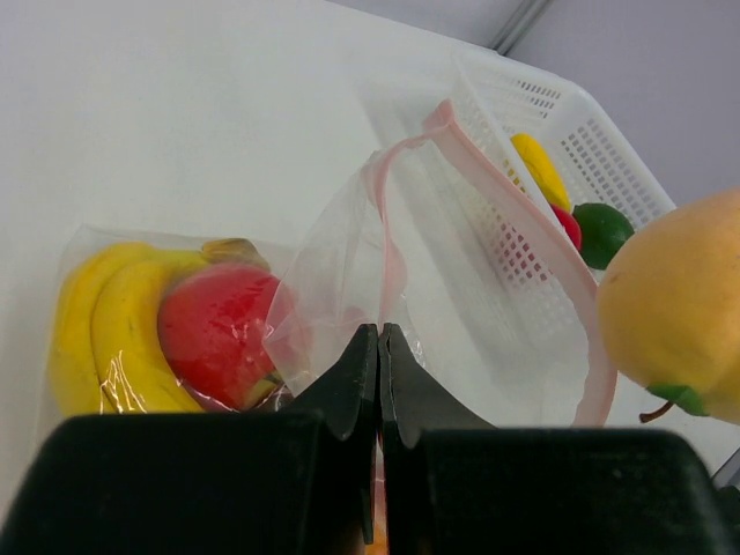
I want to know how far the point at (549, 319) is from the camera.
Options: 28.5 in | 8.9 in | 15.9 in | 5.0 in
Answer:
15.9 in
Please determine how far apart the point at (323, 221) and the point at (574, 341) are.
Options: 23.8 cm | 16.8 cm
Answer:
23.8 cm
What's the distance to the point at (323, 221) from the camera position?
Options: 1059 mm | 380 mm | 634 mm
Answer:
380 mm
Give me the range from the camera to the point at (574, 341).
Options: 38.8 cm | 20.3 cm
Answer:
38.8 cm
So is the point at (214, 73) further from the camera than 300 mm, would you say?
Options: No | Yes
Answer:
Yes
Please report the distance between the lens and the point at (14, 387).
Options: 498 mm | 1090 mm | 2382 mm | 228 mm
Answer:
228 mm
